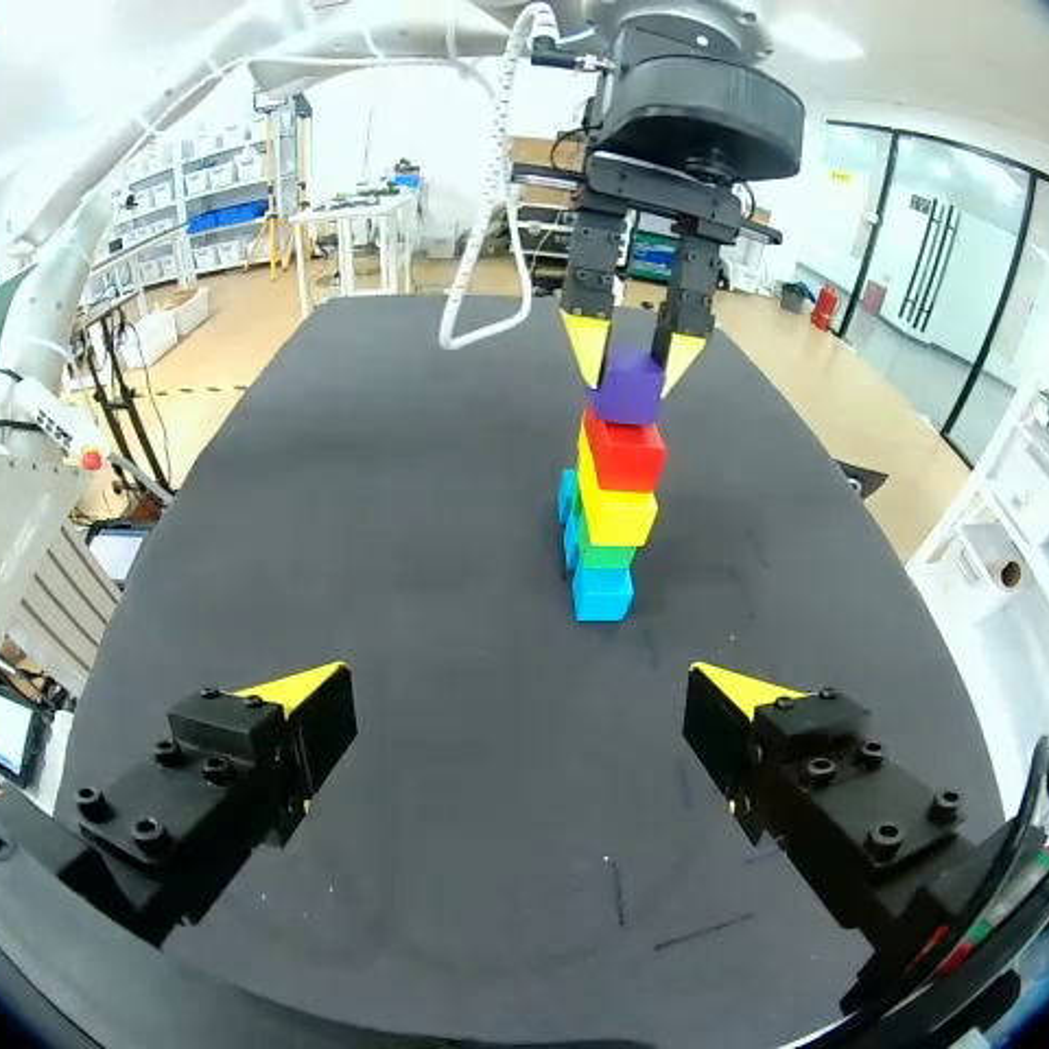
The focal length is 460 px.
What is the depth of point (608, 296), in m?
0.193
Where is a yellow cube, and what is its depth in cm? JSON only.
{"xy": [617, 514], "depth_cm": 23.8}
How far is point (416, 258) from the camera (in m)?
3.475
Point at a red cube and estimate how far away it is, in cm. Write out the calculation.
Pixel: (626, 453)
Endpoints: (625, 425), (625, 490)
Size in pixels = 490 - 425 = 65 px
Real size ~ 3.4 cm
Depth = focal length * real size / size in pixels = 460 * 3.4 / 65 = 24.1 cm
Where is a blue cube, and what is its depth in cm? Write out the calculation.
Pixel: (602, 591)
Endpoints: (573, 594), (632, 594)
Size in pixels = 632 - 573 = 59 px
Real size ~ 3.5 cm
Depth = focal length * real size / size in pixels = 460 * 3.5 / 59 = 27.3 cm
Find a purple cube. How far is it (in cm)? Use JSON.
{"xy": [626, 398], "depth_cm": 22.2}
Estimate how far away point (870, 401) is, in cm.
257.1
